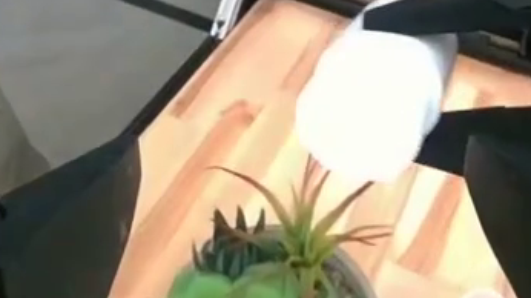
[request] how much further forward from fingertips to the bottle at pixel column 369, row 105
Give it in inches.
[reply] That'd be 1.3 inches.
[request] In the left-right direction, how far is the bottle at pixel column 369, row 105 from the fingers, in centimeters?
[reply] 1.7 centimeters right, more or less.
